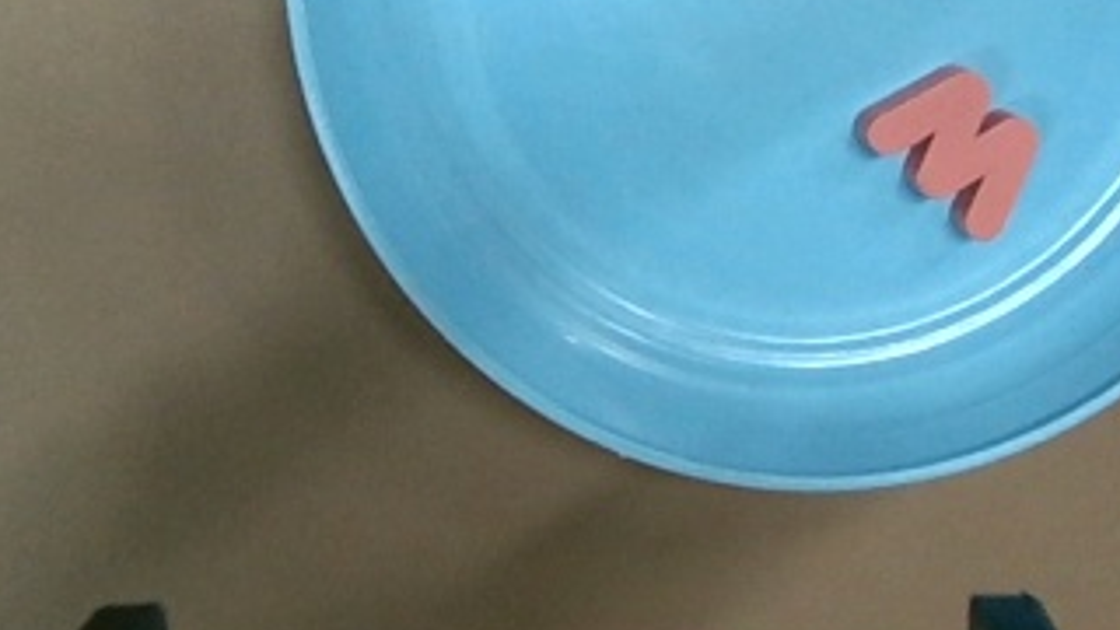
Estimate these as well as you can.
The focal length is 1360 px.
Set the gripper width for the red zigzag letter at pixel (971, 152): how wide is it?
3.1 cm
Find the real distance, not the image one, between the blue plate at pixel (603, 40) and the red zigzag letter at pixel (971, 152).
7.4 cm
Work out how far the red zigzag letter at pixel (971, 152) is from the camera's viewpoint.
26.2 cm
